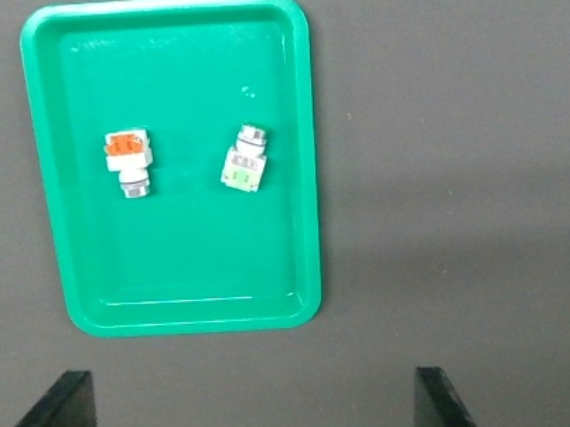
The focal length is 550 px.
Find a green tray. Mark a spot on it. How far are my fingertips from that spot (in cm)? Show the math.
Where the fingertips would meet: pixel (256, 405), depth ≈ 16.4 cm
Green tray: pixel (200, 255), depth ≈ 58.0 cm
Ahead = object depth − fingertip depth = 58.0 − 16.4 = 41.6 cm
Right of the fingertips ≈ -8.6 cm
Down from the fingertips ≈ -0.2 cm
Distance = √(ahead² + right² + down²) = √(41.6² + (-8.6)² + (-0.2)²) = 42.5 cm
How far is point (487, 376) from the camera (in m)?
0.62
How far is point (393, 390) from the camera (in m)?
0.62
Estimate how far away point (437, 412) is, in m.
0.13
